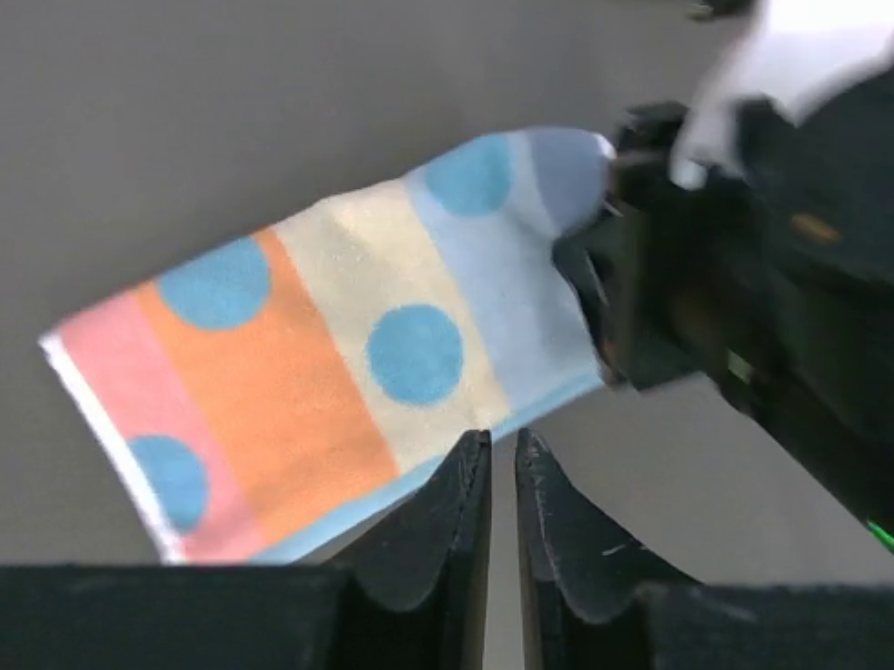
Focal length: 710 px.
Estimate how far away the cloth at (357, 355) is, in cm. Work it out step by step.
True span ≈ 20.3 cm
Endpoints: (117, 468), (551, 265)
Span in the image = √((551 − 117)² + (468 − 265)²) = 479 px
Distance = focal length × true span / span in the image = 710 × 20.3 / 479 = 30.1 cm
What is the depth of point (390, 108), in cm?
33.5
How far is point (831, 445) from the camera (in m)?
0.172
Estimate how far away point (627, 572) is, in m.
0.076
